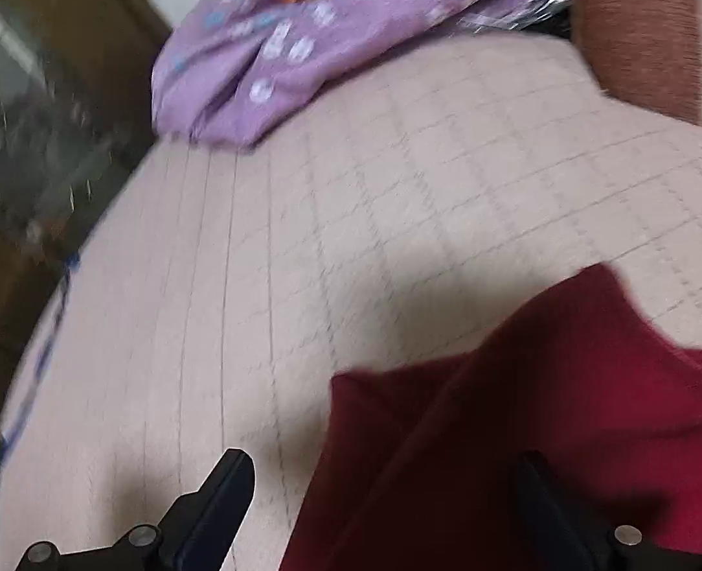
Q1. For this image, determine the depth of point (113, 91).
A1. It's 0.674 metres away.

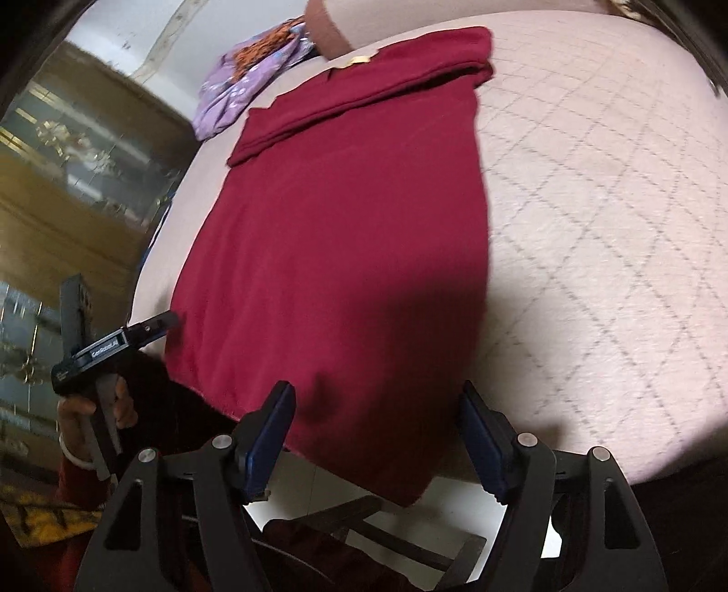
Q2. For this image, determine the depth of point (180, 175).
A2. It's 0.919 metres away.

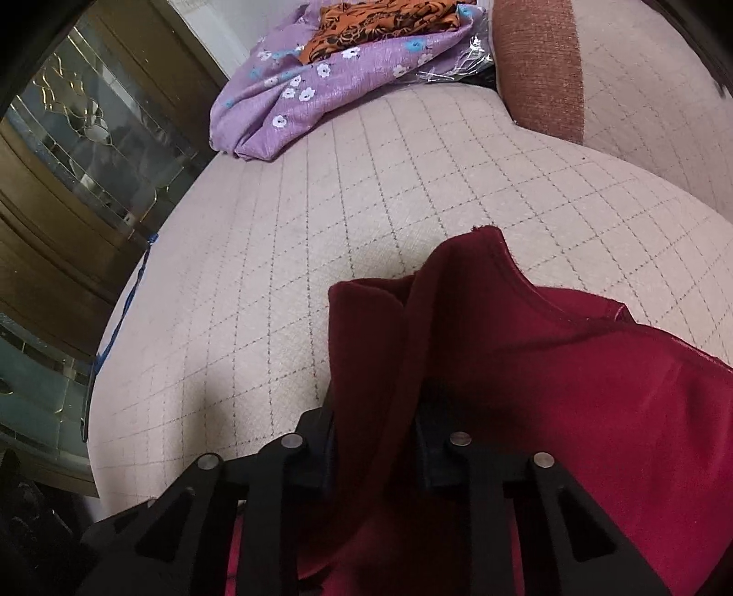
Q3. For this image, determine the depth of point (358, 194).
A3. It's 0.216 metres away.

